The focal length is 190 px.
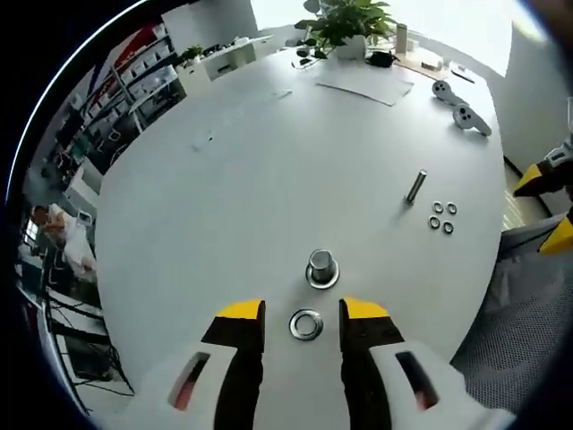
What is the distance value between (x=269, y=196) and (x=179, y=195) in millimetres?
194

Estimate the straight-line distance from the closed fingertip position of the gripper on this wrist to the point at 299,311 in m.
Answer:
0.085

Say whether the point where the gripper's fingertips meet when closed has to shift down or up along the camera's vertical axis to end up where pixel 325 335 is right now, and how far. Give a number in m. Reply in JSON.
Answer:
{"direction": "down", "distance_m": 0.076}

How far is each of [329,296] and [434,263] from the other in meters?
0.139

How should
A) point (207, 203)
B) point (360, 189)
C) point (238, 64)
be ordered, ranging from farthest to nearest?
1. point (238, 64)
2. point (207, 203)
3. point (360, 189)

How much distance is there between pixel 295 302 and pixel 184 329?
0.541ft

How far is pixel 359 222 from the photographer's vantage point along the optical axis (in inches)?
9.15

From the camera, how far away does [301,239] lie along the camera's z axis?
0.234m

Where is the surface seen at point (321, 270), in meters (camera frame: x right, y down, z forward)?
(0.019, 0.044, 0.151)

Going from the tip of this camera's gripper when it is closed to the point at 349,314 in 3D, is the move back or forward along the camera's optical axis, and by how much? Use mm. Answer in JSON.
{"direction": "back", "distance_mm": 38}

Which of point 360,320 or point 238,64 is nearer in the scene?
point 360,320

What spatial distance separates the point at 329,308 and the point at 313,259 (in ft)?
0.258

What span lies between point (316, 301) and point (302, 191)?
0.151m

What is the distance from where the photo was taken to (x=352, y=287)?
196 mm

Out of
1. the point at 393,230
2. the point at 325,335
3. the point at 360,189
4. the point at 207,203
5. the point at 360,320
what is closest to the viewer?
the point at 360,320

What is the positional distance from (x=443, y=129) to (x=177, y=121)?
816 millimetres

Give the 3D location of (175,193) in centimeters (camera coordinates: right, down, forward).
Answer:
(-24.7, -5.0, 32.0)

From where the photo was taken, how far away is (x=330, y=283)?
191 millimetres

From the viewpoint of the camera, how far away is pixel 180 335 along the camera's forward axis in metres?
0.188

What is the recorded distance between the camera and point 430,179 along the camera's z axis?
24.6cm

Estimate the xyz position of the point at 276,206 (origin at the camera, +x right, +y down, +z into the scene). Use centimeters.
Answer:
(-3.2, -1.6, 26.4)

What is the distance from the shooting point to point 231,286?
0.713ft

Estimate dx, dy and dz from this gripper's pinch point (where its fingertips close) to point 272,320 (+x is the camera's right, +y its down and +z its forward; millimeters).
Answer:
(-28, 65, 67)

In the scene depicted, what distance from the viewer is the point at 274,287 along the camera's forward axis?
0.688 feet

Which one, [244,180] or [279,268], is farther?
[244,180]

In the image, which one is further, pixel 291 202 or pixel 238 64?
pixel 238 64

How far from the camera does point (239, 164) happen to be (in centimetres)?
32.1
